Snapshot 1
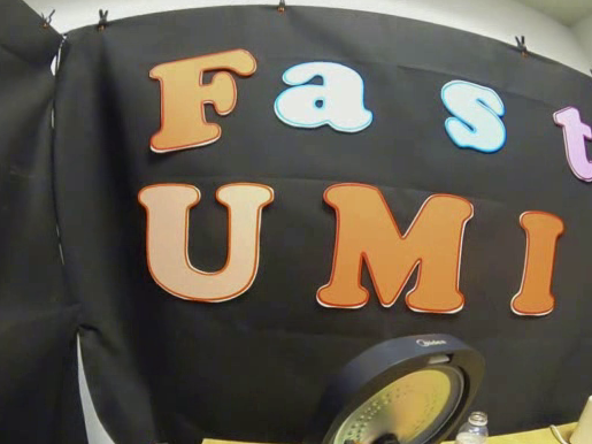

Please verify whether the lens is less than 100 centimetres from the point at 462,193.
Yes
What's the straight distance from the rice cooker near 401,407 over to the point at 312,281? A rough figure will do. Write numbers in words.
Forty-six centimetres
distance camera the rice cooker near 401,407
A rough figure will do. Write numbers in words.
Thirty-seven centimetres
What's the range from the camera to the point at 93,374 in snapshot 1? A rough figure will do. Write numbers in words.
Eighty centimetres
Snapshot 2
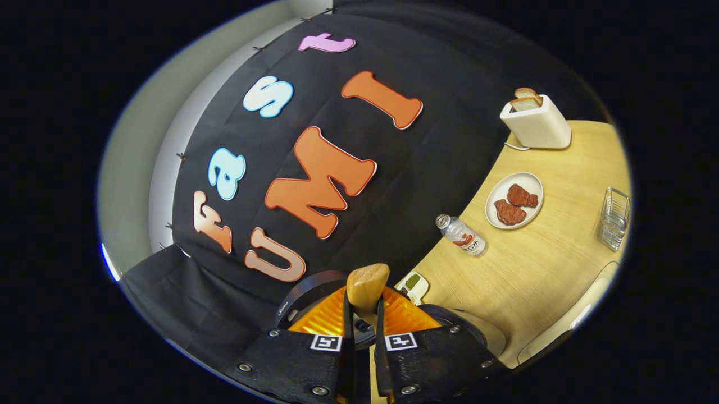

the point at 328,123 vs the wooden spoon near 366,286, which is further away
The point at 328,123
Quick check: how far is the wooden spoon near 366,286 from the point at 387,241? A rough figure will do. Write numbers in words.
Sixty-one centimetres
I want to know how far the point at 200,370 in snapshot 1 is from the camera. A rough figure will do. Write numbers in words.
Eighty-three centimetres
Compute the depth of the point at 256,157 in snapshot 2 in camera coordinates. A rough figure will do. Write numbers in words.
Fifty-nine centimetres
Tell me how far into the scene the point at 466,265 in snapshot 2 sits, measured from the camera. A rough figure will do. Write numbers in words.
Forty-seven centimetres
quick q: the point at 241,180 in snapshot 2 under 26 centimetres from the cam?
No
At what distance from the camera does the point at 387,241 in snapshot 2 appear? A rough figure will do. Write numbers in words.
Sixty-nine centimetres
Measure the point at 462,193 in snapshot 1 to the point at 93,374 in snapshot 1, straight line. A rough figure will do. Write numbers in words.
One hundred ten centimetres
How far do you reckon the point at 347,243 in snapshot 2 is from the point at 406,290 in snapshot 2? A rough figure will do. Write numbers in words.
Thirty-three centimetres
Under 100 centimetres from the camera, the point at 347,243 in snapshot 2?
Yes
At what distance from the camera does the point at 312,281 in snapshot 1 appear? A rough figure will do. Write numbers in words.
Eighty-two centimetres
